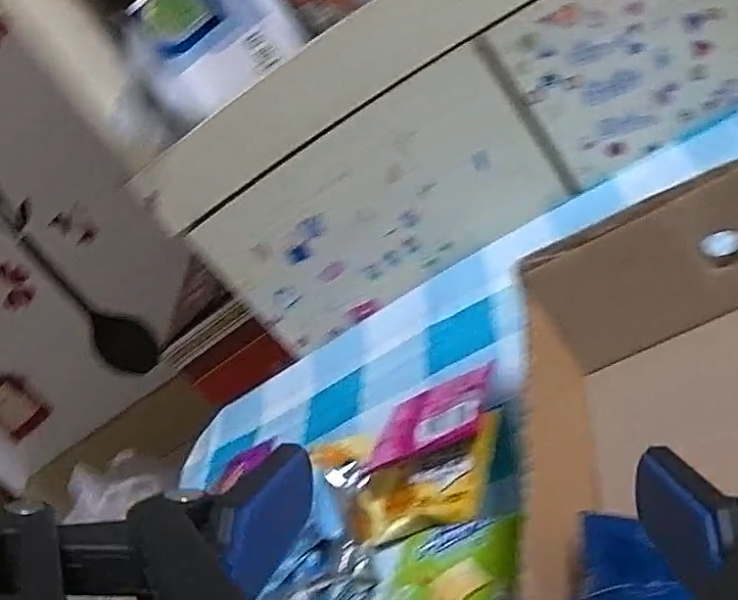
How far away does the point at column 288, row 113 sit from the point where this was shot?
[A] 498 millimeters [B] 331 millimeters [C] 1125 millimeters [D] 748 millimeters
A
How far away does the point at column 441, row 218 sit from the point where this was shot?
[A] 249 millimeters [B] 539 millimeters
B
How far away does the point at column 307, row 591 sit from the point where this was shot?
[A] 251 millimeters [B] 511 millimeters [C] 729 millimeters [D] 358 millimeters
D
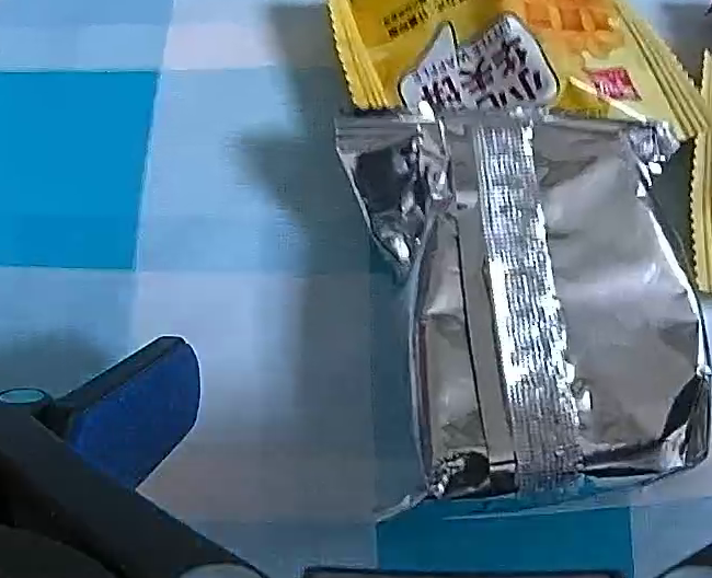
How far away does the point at column 283, row 349 sit from the point where this was shot?
[A] 354 millimeters [B] 46 millimeters [C] 91 millimeters [D] 179 millimeters
D
How far away does the point at column 440, row 326 sit from the point where this was shot?
[A] 295 millimeters [B] 153 millimeters
B
How far away does the point at column 169, row 500 sit from the point where this was shot?
[A] 101 millimeters [B] 168 millimeters [C] 61 millimeters
B
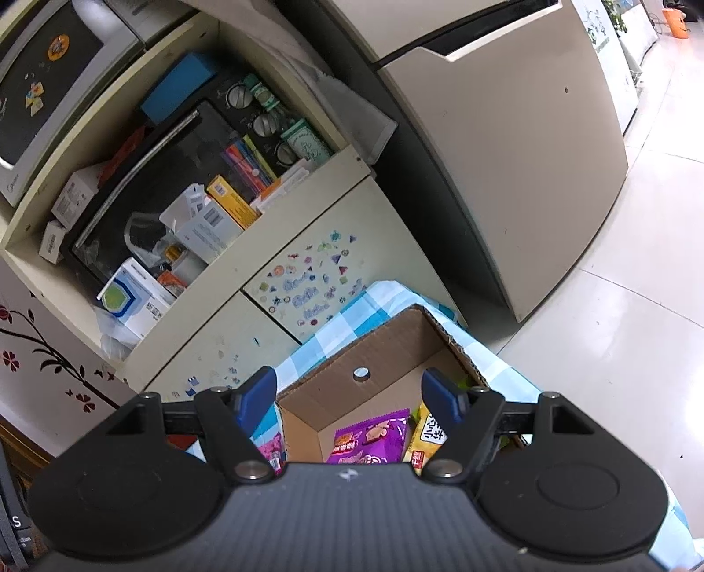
How far away does the point at column 185, row 164 sit from the point where this was shot?
[A] 124 millimeters [B] 885 millimeters [C] 239 millimeters [D] 460 millimeters
D
How far away does the point at column 537, row 417 sit from the point where this was shot?
[A] 33 millimeters [B] 7 millimeters [C] 70 millimeters [D] 16 millimeters
C
How far away does the point at column 539, row 367 sit from the point where this was shot?
[A] 358 millimeters [B] 534 millimeters
B
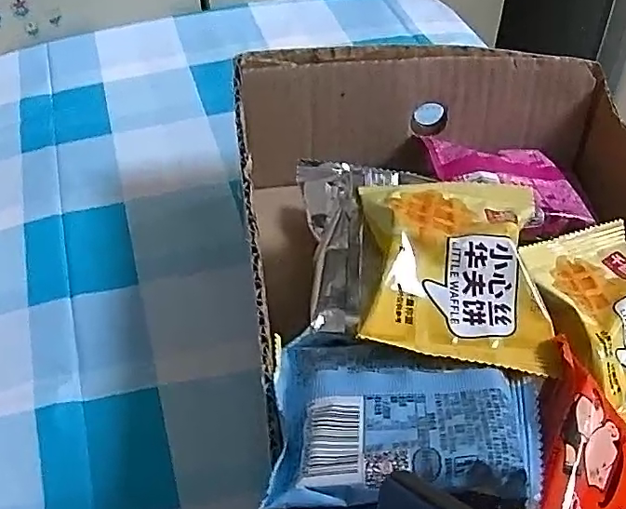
How far away does the point at column 540, row 465 sit from the point where this was shot?
[A] 182 millimeters [B] 340 millimeters
A
How far away does the point at column 304, row 410 sit from the point where this was shot?
[A] 123 millimeters [B] 45 millimeters [C] 203 millimeters [D] 74 millimeters
C
How far away does the point at column 514, row 401 sit from the point where this was shot?
[A] 201 millimeters [B] 123 millimeters [C] 75 millimeters
A
